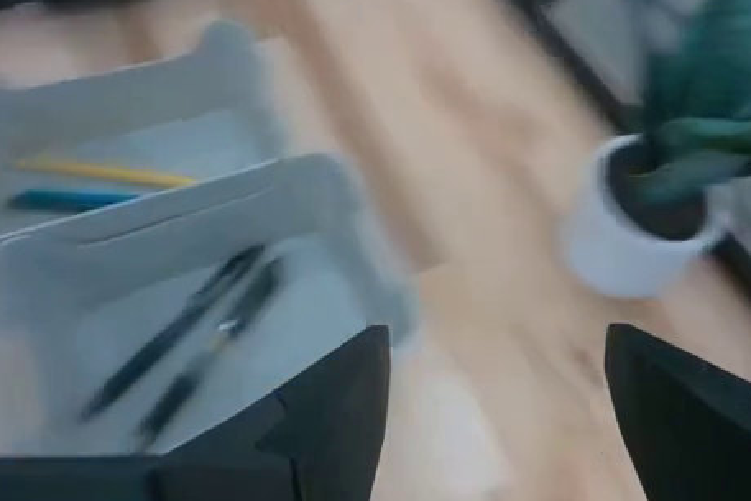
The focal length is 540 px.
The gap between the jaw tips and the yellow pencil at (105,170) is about 385 millimetres.
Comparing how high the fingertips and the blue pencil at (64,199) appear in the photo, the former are lower.
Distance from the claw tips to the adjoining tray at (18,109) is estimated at 404 millimetres.
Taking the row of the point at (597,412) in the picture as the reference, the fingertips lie above it.
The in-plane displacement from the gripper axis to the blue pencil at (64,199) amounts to 277 millimetres to the left and 39 millimetres down.
